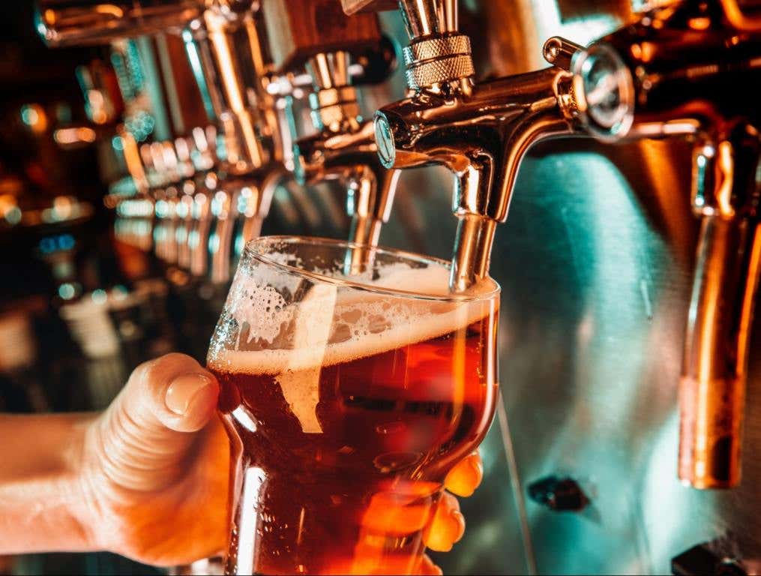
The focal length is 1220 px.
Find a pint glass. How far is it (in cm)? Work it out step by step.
Position in the image: (347, 401)
Edges: (313, 572), (376, 248)
Size in the image = sqrt((376 - 313)^2 + (572 - 248)^2) = 330 px
Physical size: about 11.5 cm
Depth = focal length * physical size / size in the image = 1220 * 11.5 / 330 = 42.5 cm
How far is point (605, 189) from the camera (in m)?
0.514
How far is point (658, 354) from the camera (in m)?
0.502
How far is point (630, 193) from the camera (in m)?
0.498
